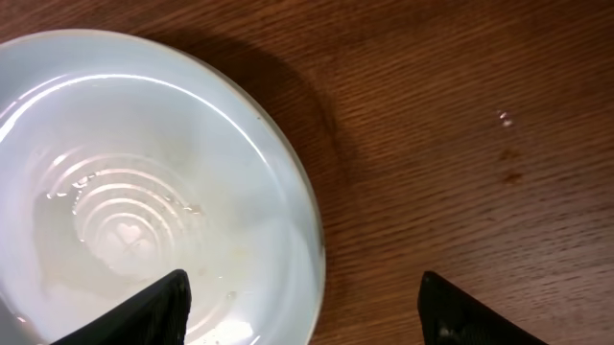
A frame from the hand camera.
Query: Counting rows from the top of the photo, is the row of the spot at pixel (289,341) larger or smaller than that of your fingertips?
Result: larger
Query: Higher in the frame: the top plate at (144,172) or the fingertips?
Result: the top plate at (144,172)
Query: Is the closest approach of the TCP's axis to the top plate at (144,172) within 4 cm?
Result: no
